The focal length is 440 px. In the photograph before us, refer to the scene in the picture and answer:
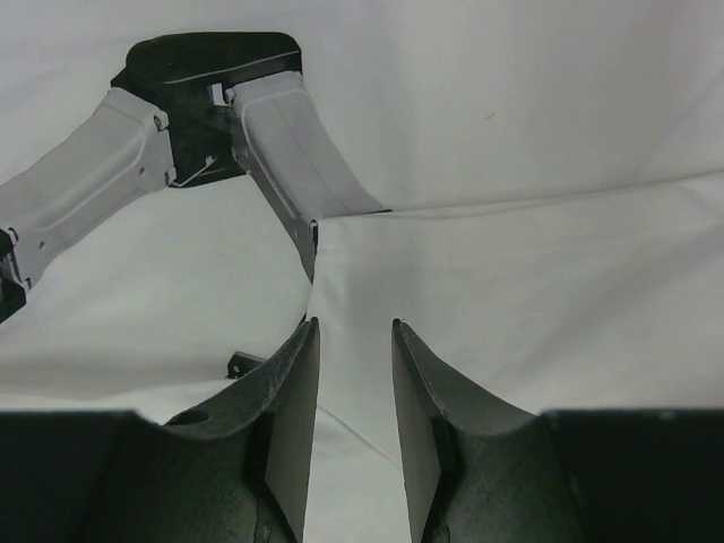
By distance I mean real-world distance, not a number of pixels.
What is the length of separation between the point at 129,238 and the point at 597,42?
0.692 ft

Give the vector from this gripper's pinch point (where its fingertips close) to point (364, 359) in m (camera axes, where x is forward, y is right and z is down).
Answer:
(0.048, 0.004, 0.018)

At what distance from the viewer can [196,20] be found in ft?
0.592

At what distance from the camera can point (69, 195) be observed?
0.644 feet

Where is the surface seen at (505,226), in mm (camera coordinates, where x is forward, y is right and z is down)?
(183, 60, -19)

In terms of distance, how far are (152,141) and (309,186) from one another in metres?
0.071

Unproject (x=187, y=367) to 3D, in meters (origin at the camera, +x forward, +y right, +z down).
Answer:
(0.204, -0.080, 0.044)

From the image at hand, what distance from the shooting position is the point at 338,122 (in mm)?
182

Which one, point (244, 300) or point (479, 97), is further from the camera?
point (244, 300)

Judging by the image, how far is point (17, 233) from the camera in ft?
0.659

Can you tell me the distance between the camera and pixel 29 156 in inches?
7.69

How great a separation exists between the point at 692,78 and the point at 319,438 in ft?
0.702

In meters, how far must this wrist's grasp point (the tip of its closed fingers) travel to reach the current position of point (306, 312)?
0.052

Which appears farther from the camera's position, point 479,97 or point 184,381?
point 184,381

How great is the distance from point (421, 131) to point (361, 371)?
0.106 meters

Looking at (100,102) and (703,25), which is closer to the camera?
(703,25)

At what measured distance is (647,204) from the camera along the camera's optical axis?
6.99 inches

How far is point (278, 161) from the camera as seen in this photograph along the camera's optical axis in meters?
0.187

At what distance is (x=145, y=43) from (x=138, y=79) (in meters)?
0.015

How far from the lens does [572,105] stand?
6.85 inches

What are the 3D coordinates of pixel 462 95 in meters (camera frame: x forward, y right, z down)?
(0.177, 0.041, -0.071)

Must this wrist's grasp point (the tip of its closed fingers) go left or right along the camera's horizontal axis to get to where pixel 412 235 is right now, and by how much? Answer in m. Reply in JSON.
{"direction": "right", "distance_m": 0.024}

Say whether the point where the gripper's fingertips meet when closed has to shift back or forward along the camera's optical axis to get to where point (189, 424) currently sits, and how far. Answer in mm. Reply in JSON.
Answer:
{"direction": "back", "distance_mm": 83}

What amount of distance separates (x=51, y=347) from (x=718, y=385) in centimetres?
30.0

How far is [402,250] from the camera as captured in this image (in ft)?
0.618
